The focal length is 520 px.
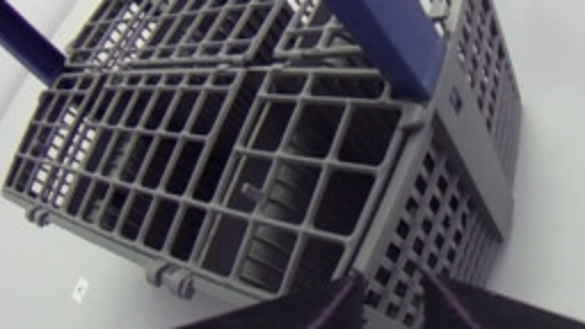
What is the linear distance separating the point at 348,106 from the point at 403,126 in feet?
0.060

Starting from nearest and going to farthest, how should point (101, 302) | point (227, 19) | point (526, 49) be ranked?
point (227, 19) < point (526, 49) < point (101, 302)

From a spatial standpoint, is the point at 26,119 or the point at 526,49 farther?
the point at 26,119

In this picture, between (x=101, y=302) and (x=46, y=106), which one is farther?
(x=101, y=302)

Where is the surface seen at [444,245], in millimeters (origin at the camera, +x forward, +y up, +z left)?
(156, -26, -47)

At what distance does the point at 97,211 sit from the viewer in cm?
18.9

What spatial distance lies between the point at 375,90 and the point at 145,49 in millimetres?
121

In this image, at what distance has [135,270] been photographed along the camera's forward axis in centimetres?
34.2

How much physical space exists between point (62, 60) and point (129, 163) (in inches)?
4.52

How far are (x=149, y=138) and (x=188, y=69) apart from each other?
3.0 centimetres

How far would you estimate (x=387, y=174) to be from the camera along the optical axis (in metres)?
0.121

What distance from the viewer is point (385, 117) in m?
0.137

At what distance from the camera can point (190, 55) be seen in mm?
199

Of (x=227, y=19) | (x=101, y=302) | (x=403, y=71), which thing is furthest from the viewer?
(x=101, y=302)

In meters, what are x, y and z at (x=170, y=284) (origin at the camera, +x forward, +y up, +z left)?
(0.144, -0.034, 0.036)

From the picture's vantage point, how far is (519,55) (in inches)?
10.27

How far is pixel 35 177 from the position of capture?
0.763 ft

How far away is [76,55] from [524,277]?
252mm

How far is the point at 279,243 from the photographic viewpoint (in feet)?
0.439

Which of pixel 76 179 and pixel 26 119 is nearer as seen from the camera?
pixel 76 179

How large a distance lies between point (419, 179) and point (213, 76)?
8.4cm

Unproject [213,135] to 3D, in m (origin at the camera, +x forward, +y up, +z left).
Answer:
(0.165, 0.009, 0.026)

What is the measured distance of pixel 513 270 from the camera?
212mm
